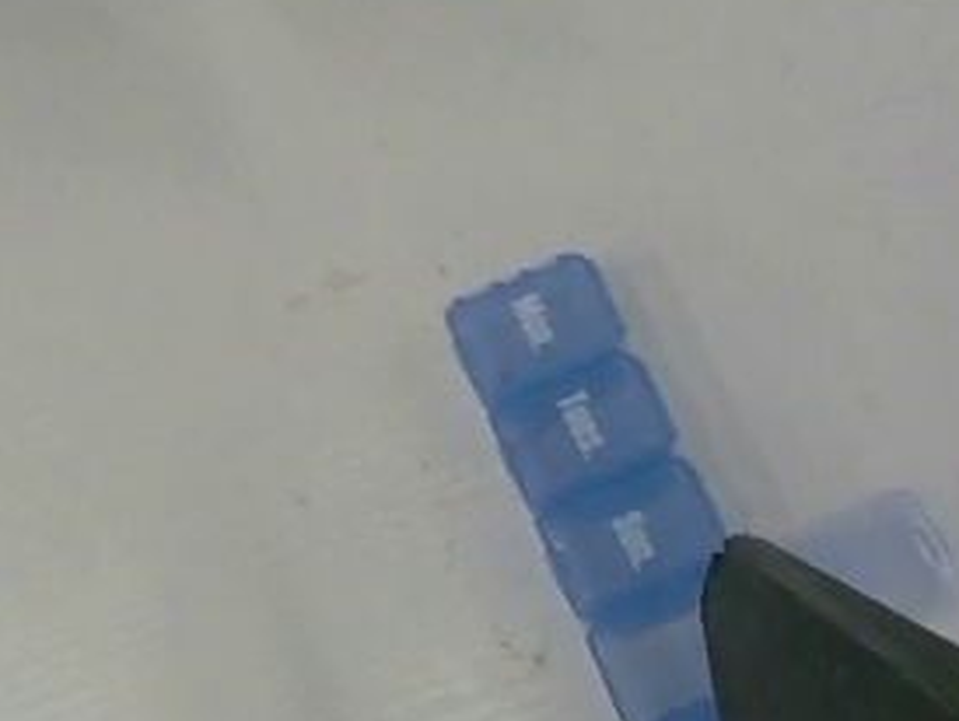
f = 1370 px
Operator: Please estimate the real-world length of the blue container @ 593,425, taking its longest visible dimension. Use centimetres. A rough figure will do. Digits only.
Robot: 4
Operator: Does the blue container @ 593,425 surpass 1 centimeter in width?
Robot: yes
Operator: Tell me how far into the scene the blue container @ 593,425 sits, measured from the camera. Use centimetres. A rough figure will do. Digits only.
Robot: 32
